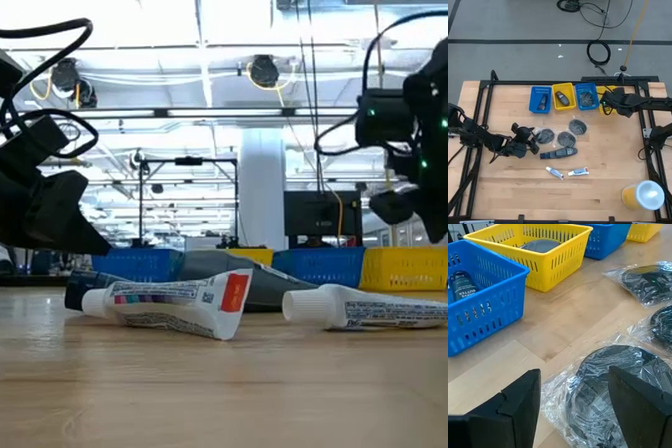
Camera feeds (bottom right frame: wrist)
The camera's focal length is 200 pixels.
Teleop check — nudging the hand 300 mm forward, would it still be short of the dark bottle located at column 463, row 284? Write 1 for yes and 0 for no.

0

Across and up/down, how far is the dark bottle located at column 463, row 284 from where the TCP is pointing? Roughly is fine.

Left 123 mm / up 33 mm.

